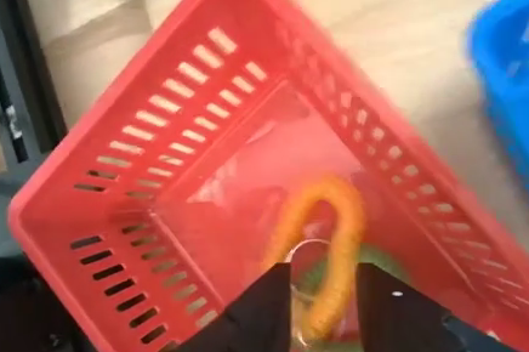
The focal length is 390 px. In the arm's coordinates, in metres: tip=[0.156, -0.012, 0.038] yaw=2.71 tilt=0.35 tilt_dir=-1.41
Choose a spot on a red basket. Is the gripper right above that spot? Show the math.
Red basket: at (138, 197)
Going straight down, the gripper lands at: (333, 259)
Gap right in the picture: about -0.083 m
Gap up in the picture: about 0.022 m
Picture right, in the arm's axes = (cos(yaw), sin(yaw)) = (cos(2.71), sin(2.71)) = (-0.908, 0.418)
Picture up, in the arm's axes = (-sin(yaw), cos(yaw)) = (-0.418, -0.908)
Move = gap right * picture right + gap up * picture up = -0.083 * (-0.908, 0.418) + 0.022 * (-0.418, -0.908) = (0.066, -0.055) m
New position = tip + move = (0.156, -0.012) + (0.066, -0.055) = (0.222, -0.067) m
Distance to move = sqrt(0.066^2 + (-0.055)^2) = 0.086 m
Lined up (within 0.02 m)? 0.086 >= 0.02, so no
